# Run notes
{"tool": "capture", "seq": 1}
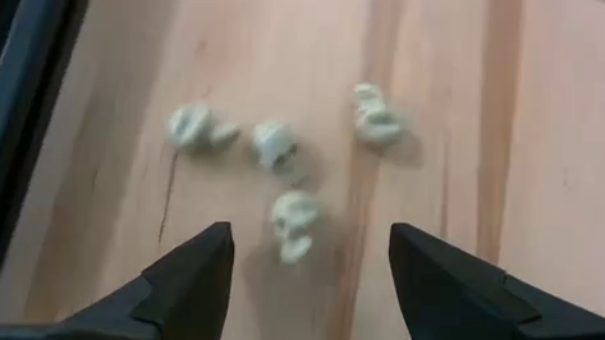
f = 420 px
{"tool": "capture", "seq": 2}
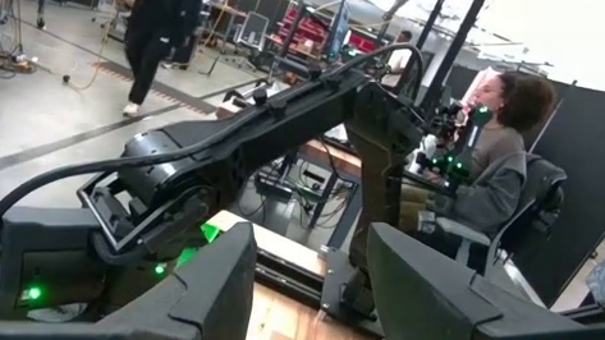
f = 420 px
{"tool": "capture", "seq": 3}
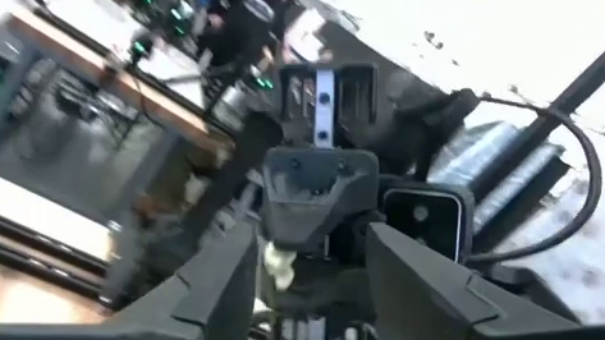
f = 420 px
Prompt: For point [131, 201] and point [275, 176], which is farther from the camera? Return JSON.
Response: {"value": "point [131, 201]"}

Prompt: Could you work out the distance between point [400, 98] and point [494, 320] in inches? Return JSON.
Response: {"value_in": 9.2}

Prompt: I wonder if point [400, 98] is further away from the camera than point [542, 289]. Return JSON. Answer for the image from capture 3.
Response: {"value": false}

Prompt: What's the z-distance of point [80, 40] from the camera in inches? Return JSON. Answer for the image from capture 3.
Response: {"value_in": 58.5}

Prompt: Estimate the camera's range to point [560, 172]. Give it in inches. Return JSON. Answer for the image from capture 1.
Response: {"value_in": 5.6}

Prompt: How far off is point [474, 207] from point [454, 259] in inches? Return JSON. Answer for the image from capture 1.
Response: {"value_in": 2.2}

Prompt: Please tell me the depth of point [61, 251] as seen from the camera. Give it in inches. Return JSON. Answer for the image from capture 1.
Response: {"value_in": 4.2}

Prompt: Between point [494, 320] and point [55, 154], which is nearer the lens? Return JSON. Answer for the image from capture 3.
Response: {"value": "point [494, 320]"}

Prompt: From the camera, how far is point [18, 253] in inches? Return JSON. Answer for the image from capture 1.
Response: {"value_in": 4.1}

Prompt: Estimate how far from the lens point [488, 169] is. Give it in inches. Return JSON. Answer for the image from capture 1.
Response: {"value_in": 5.4}

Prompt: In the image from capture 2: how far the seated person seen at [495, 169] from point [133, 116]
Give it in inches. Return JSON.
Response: {"value_in": 114.4}

